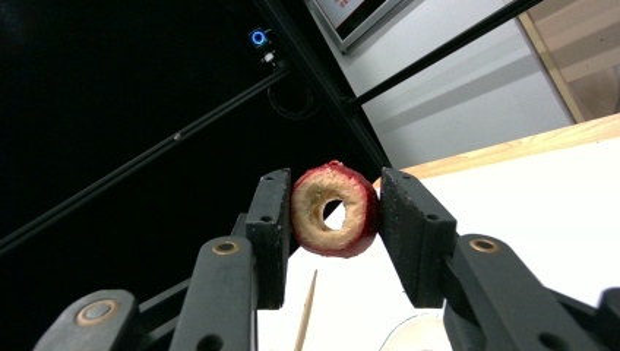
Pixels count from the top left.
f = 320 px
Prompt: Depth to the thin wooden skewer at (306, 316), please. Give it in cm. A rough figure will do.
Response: roughly 37 cm

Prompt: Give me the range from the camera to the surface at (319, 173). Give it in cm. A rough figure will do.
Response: roughly 8 cm

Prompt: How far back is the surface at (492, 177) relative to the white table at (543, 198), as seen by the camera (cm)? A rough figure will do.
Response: roughly 8 cm

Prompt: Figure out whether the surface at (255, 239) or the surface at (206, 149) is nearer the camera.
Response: the surface at (255, 239)

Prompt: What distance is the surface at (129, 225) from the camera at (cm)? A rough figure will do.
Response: roughly 112 cm

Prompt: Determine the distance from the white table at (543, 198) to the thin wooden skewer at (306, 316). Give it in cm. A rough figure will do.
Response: roughly 28 cm

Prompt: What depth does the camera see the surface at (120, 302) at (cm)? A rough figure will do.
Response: roughly 6 cm

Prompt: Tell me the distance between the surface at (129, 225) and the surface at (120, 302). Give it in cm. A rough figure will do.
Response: roughly 123 cm

